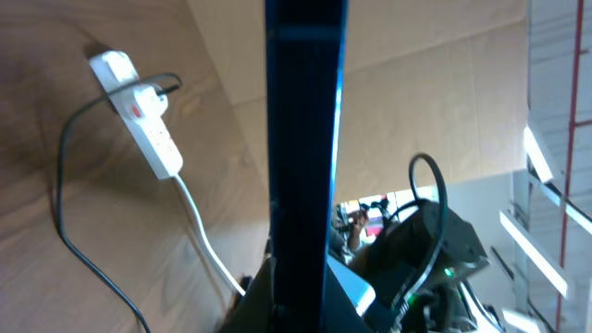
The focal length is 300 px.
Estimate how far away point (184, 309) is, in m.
0.493
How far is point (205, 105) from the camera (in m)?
0.750
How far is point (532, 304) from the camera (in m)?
3.887
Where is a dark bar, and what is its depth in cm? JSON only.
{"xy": [305, 22], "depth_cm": 4.2}
